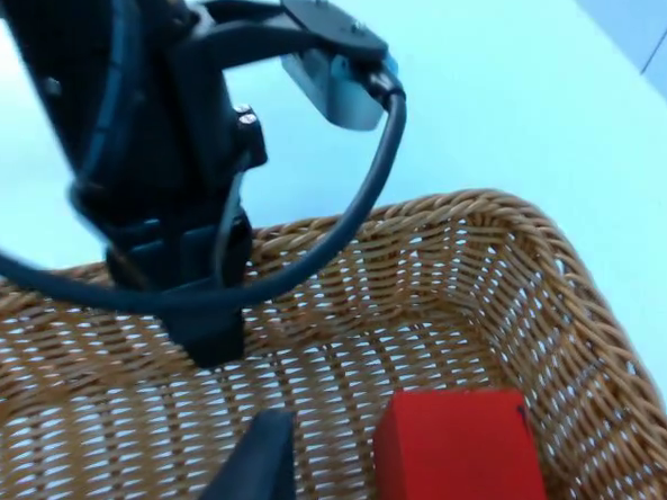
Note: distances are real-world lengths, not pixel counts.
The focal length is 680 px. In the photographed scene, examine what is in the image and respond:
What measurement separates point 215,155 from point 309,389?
0.187m

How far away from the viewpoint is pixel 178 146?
0.759 ft

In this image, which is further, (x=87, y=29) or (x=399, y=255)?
(x=399, y=255)

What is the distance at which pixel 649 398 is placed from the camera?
28.9 centimetres

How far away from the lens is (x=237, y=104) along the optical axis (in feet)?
1.879

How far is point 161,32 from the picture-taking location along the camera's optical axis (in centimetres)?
20.4

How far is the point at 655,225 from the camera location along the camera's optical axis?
55.3 centimetres

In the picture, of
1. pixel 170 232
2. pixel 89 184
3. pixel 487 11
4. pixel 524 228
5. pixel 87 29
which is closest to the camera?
pixel 87 29

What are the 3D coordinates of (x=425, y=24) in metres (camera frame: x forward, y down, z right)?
(0.667, -0.215, 0.088)

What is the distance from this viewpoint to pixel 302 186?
1.739 ft

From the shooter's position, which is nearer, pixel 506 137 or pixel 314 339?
pixel 314 339

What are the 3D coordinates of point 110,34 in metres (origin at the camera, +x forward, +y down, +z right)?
(0.198, -0.061, -0.063)

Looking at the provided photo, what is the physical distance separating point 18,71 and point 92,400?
0.327 metres

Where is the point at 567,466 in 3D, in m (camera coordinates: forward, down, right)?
(0.343, 0.108, 0.116)

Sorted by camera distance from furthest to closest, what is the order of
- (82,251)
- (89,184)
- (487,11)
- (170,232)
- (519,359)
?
(487,11)
(82,251)
(519,359)
(170,232)
(89,184)

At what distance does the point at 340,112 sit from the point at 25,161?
1.137 feet

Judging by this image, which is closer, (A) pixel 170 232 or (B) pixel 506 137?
(A) pixel 170 232

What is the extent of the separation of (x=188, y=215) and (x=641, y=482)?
0.217m

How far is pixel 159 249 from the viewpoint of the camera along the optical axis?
0.800ft

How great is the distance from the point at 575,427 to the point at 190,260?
204mm

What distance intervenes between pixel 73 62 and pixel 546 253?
232 millimetres

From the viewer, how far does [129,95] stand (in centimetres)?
20.9

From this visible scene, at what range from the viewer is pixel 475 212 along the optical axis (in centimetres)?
35.1
